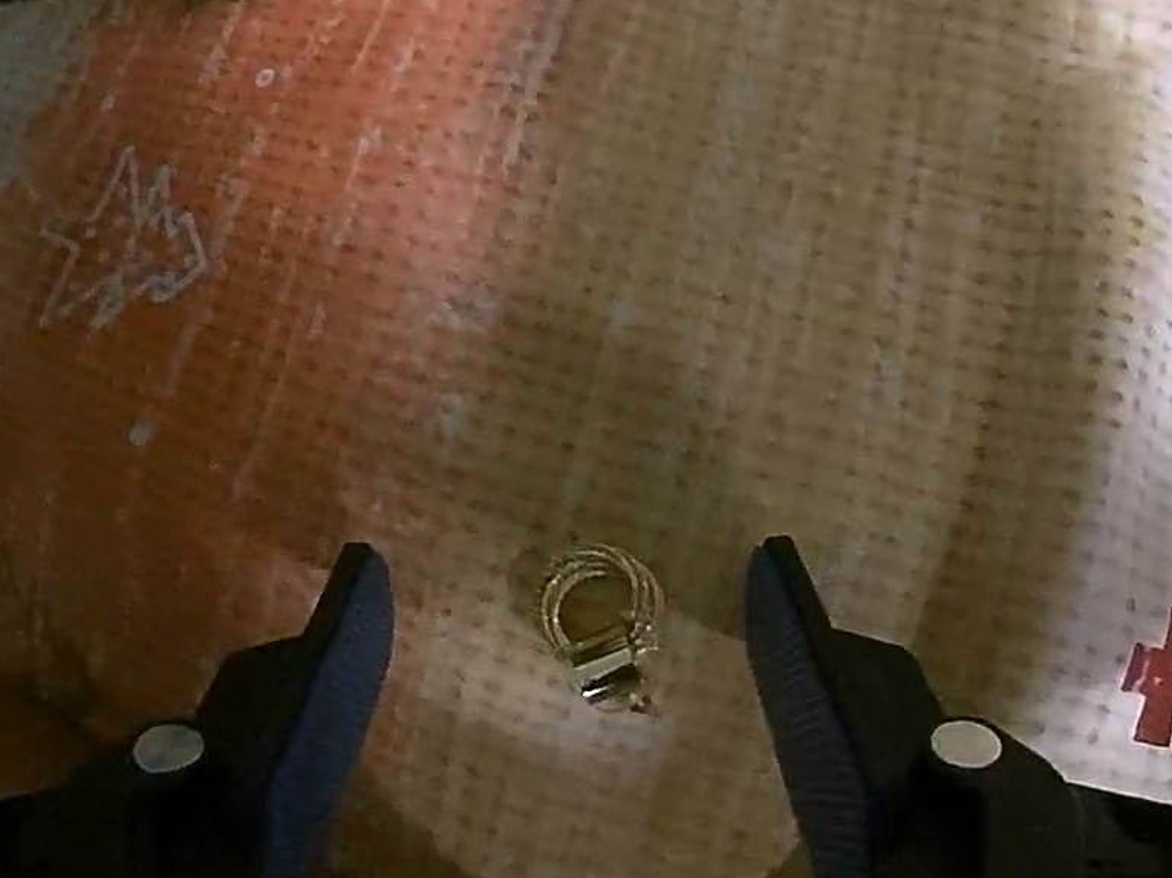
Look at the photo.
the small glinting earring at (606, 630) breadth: 17 mm
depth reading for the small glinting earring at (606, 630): 129 mm
